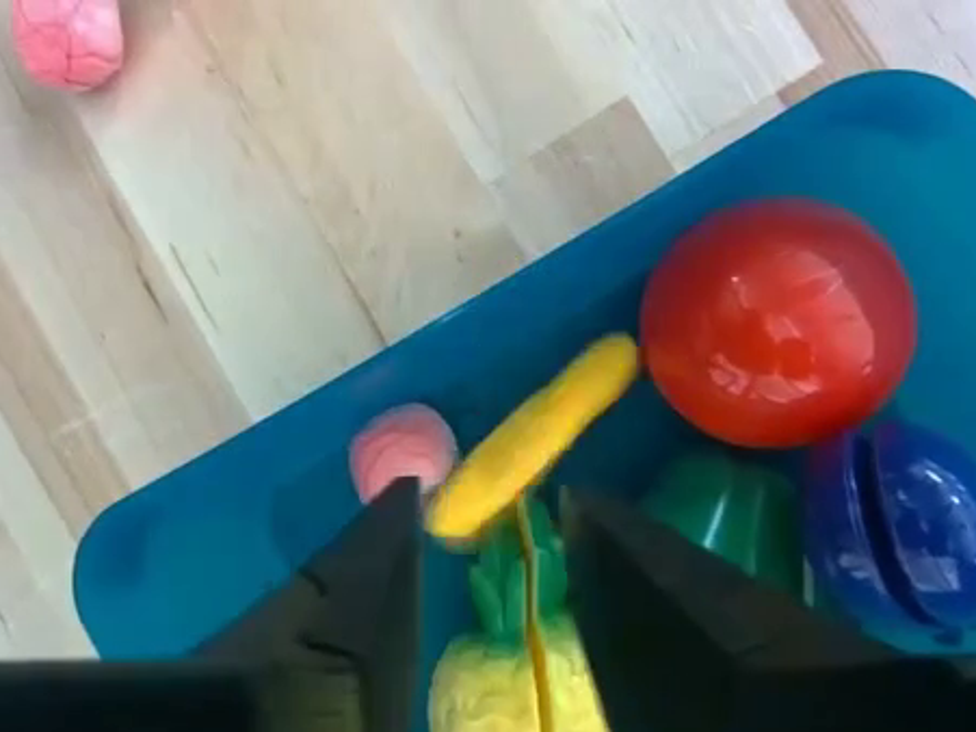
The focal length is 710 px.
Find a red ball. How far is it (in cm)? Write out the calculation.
Location: (780, 312)
Edges: (777, 200), (777, 445)
Span in pixels = 445 - 200 = 245 px
Physical span ≈ 5.0 cm
Distance = focal length · physical span / span in pixels = 710 · 5.0 / 245 = 14.5 cm
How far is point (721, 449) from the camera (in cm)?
17.4
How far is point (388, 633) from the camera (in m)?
0.067
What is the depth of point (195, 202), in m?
0.203
